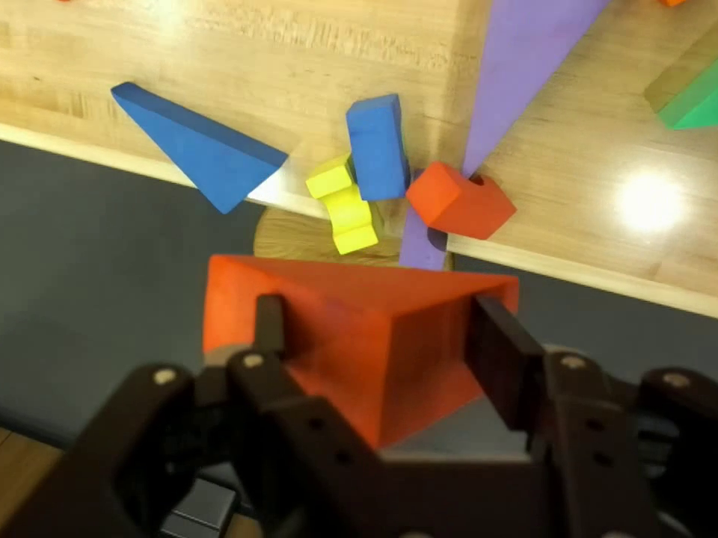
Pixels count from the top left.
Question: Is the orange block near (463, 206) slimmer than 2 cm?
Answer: Nope.

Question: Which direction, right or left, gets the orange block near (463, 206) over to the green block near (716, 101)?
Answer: Right.

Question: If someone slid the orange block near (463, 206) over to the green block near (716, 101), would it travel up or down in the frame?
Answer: Up.

